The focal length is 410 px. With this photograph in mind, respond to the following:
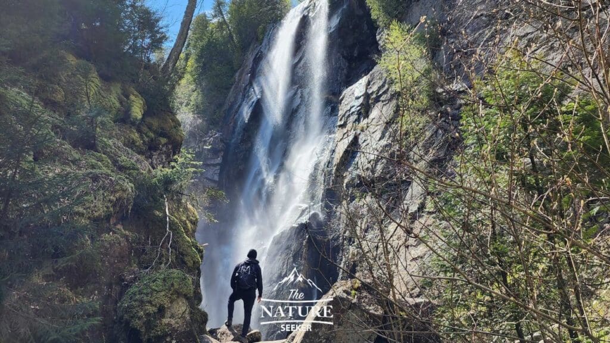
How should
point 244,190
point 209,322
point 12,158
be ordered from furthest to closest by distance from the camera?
point 244,190 > point 209,322 > point 12,158

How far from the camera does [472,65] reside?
2.67 metres

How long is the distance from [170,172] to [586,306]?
786cm

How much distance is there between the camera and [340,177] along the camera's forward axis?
545 cm

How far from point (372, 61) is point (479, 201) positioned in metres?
16.7

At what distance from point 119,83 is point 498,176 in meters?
9.86

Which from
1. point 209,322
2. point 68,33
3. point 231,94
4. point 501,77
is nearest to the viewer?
point 501,77

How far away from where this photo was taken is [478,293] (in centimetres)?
418

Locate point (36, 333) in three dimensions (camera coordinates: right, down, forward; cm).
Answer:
(-316, 191, 486)

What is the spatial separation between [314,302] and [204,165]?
49.3ft

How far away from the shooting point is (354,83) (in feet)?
59.4

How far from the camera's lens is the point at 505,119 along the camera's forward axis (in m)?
4.00

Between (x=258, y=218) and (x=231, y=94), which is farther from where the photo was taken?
(x=231, y=94)

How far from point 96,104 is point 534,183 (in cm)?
779

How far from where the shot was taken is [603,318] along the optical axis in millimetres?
2100

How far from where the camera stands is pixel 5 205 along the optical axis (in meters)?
5.13

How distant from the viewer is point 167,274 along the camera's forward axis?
7656 millimetres

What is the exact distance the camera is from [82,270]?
20.9 feet

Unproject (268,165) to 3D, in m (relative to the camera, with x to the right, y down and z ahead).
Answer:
(-1.77, -0.30, 19.92)

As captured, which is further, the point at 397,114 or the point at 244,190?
the point at 244,190

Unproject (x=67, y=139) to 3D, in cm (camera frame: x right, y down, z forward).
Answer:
(-445, -60, 773)

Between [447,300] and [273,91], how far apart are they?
18.8 metres
